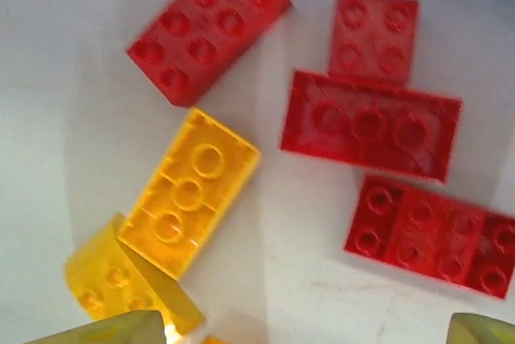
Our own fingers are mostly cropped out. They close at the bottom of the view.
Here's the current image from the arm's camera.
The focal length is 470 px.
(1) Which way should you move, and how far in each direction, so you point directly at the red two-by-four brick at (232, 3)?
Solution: Left by 29 millimetres, up by 46 millimetres
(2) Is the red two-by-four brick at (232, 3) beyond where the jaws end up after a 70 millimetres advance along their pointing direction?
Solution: Yep
